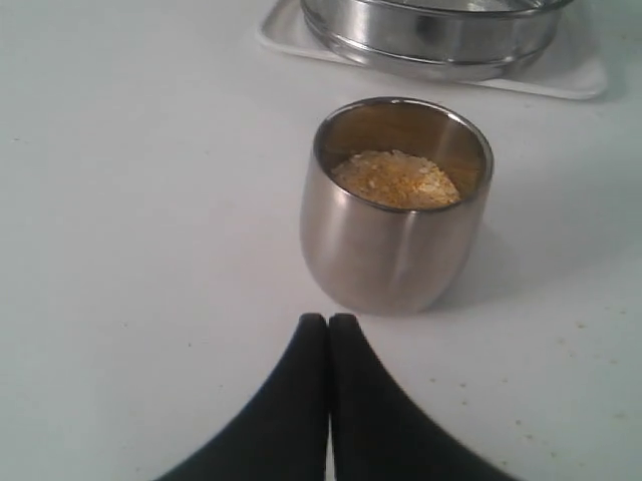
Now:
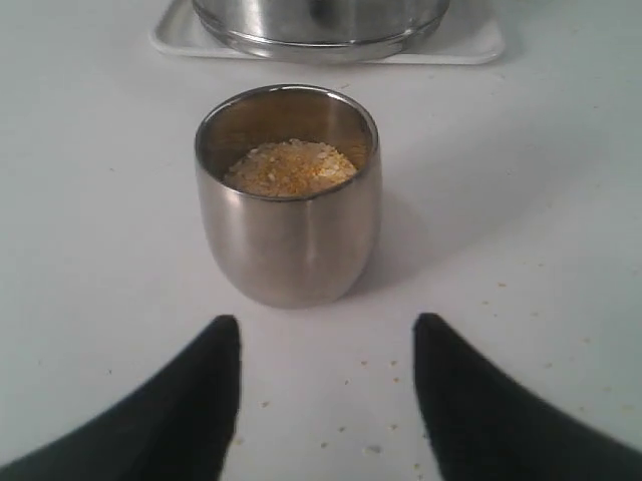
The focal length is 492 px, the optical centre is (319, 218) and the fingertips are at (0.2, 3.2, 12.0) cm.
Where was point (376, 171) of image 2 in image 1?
[484, 197]
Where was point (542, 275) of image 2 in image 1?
[623, 324]
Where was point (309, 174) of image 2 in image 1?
[409, 187]
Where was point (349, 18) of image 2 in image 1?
[454, 37]
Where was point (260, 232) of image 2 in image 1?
[359, 236]
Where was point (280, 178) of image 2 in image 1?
[380, 186]
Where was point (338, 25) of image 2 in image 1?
[442, 43]
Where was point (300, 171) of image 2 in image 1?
[400, 183]
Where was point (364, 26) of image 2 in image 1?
[468, 47]
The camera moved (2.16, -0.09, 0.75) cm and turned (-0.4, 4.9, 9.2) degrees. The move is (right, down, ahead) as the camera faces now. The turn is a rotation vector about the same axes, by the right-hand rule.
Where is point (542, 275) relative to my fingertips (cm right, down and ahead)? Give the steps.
In image 1: (623, 324)
Lens distortion: small
Corrected for the turn = (623, 324) rotated by (0.4, -4.9, -9.2) degrees = (579, 271)
Shift in x = 579 - 542 = 37 px
Pixels from centre = 579 - 319 = 260 px
Depth = (focal length * move right - pixels from centre * move ahead) / shift = (492 * 2.16 - 260 * 0.75) / 37 = (1062.72 - 195) / 37 = 867.72 / 37 = 23.5 cm
Right of the camera = (x - centre x) * depth / focal length = (542 - 319) * 23.5 / 492 = 10.7 cm
Down from the camera = (y - centre y) * depth / focal length = (275 - 218) * 23.5 / 492 = 2.7 cm
From the fingertips = (right, down, depth) - fingertips = (10.7, 2.7, 23.5) - (0.2, 3.2, 12.0) = (10.5, -0.5, 11.5) cm
Between the fingers? no
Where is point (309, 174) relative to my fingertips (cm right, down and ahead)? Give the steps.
In image 1: (409, 187)
Lens distortion: small
Corrected for the turn = (409, 187) rotated by (0.4, -4.9, -9.2) degrees = (360, 173)
Shift in x = 360 - 309 = 51 px
Pixels from centre = 360 - 319 = 41 px
Depth = (focal length * move right - pixels from centre * move ahead) / shift = (492 * 2.16 - 41 * 0.75) / 51 = (1062.72 - 30.75) / 51 = 1031.97 / 51 = 20.2 cm
Right of the camera = (x - centre x) * depth / focal length = (309 - 319) * 20.2 / 492 = -0.4 cm
Down from the camera = (y - centre y) * depth / focal length = (174 - 218) * 20.2 / 492 = -1.8 cm
From the fingertips = (right, down, depth) - fingertips = (-0.4, -1.8, 20.2) - (0.2, 3.2, 12.0) = (-0.6, -5.0, 8.2) cm
Between the fingers? no
